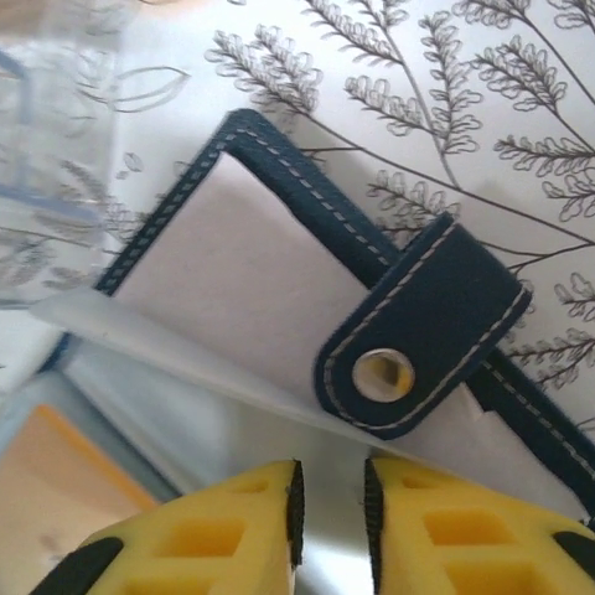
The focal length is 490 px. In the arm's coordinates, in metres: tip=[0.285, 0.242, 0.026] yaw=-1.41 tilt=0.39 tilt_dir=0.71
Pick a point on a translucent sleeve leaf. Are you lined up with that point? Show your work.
Translucent sleeve leaf: at (177, 352)
Going straight down, the gripper lands at: (342, 466)
Gap right in the image ~ -0.033 m
Gap up in the image ~ 0.024 m
Image right, in the arm's axes = (cos(yaw), sin(yaw)) = (cos(-1.41), sin(-1.41)) = (0.160, -0.987)
Image up, in the arm's axes = (-sin(yaw), cos(yaw)) = (0.987, 0.160)
Move = gap right * image right + gap up * image up = -0.033 * (0.160, -0.987) + 0.024 * (0.987, 0.160) = (0.018, 0.036) m
Target = tip + move = (0.285, 0.242) + (0.018, 0.036) = (0.303, 0.278) m
Length of the move = sqrt(0.018**2 + 0.036**2) = 0.040 m
Lined up (within 0.02 m)? 0.040 >= 0.02, so no
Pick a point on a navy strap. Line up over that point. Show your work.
Navy strap: at (425, 329)
Going straight down, the gripper lands at: (342, 466)
Gap right in the image ~ 0.017 m
Gap up in the image ~ 0.031 m
Image right, in the arm's axes = (cos(yaw), sin(yaw)) = (cos(-1.41), sin(-1.41)) = (0.160, -0.987)
Image up, in the arm's axes = (-sin(yaw), cos(yaw)) = (0.987, 0.160)
Move = gap right * image right + gap up * image up = 0.017 * (0.160, -0.987) + 0.031 * (0.987, 0.160) = (0.033, -0.012) m
Target = tip + move = (0.285, 0.242) + (0.033, -0.012) = (0.318, 0.230) m
Length of the move = sqrt(0.033**2 + (-0.012)**2) = 0.035 m
Lined up already (within 0.02 m)? 0.035 >= 0.02, so no
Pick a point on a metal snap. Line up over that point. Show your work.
Metal snap: at (382, 372)
Going straight down, the gripper lands at: (342, 466)
Gap right in the image ~ 0.010 m
Gap up in the image ~ 0.023 m
Image right, in the arm's axes = (cos(yaw), sin(yaw)) = (cos(-1.41), sin(-1.41)) = (0.160, -0.987)
Image up, in the arm's axes = (-sin(yaw), cos(yaw)) = (0.987, 0.160)
Move = gap right * image right + gap up * image up = 0.010 * (0.160, -0.987) + 0.023 * (0.987, 0.160) = (0.024, -0.006) m
Target = tip + move = (0.285, 0.242) + (0.024, -0.006) = (0.309, 0.236) m
Length of the move = sqrt(0.024**2 + (-0.006)**2) = 0.025 m
Lined up already (within 0.02 m)? 0.025 >= 0.02, so no
